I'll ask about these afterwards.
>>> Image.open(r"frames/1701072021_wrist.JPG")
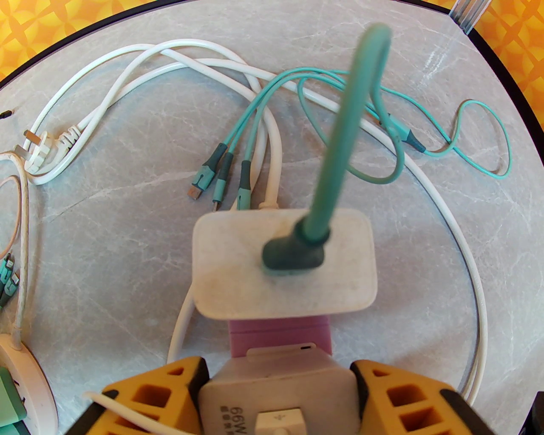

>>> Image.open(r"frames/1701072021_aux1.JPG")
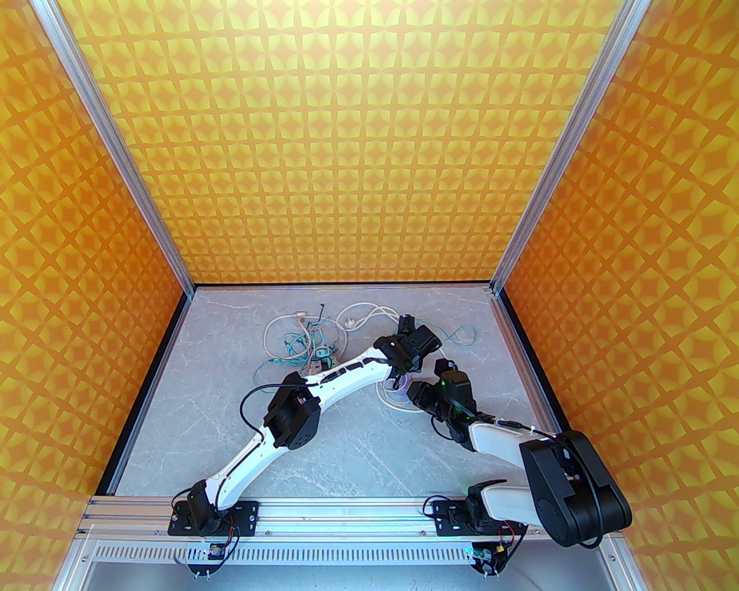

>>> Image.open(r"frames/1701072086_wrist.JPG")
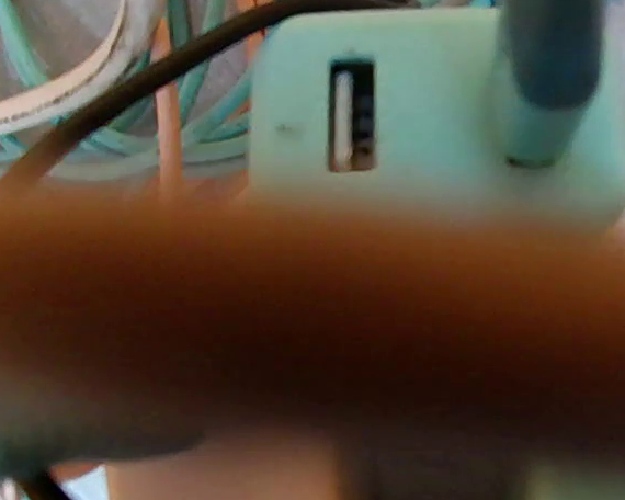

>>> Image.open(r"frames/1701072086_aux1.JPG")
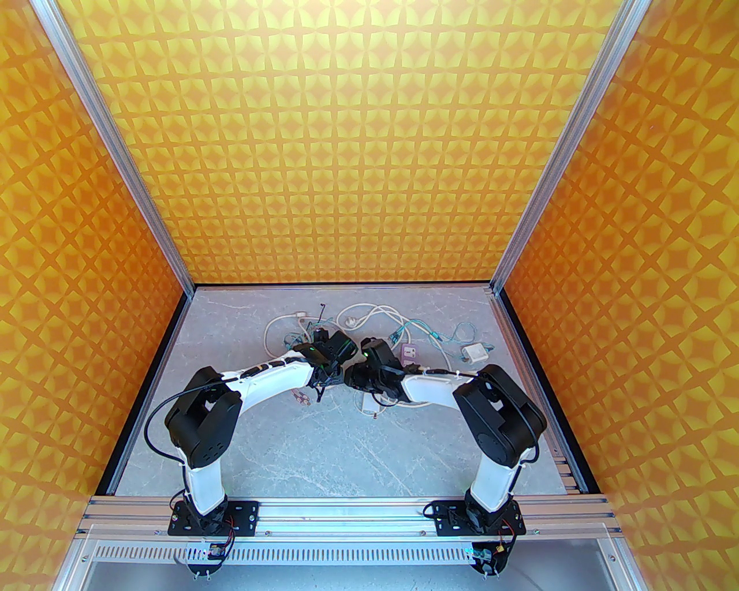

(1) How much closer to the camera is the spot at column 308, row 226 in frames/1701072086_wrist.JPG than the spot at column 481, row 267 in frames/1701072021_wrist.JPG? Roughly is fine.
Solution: 10 cm
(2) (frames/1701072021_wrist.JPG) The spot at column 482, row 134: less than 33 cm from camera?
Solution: Yes
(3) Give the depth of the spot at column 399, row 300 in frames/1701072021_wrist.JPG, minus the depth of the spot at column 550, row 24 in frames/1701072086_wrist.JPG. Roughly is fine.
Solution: 11 cm
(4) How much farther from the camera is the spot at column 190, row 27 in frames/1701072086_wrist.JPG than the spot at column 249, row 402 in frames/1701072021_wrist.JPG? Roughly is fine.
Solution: 9 cm
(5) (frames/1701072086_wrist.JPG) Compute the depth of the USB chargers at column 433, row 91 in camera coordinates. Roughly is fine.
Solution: 7 cm
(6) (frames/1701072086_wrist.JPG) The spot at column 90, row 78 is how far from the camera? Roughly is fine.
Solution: 14 cm
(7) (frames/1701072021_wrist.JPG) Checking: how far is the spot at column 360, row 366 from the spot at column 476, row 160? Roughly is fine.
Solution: 22 cm
